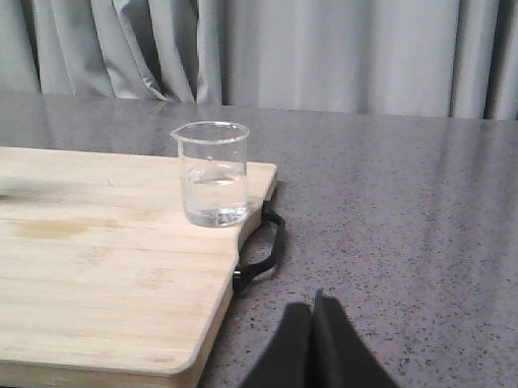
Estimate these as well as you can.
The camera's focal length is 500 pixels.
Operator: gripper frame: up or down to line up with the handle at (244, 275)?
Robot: down
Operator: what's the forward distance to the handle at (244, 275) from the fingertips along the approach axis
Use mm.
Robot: 157
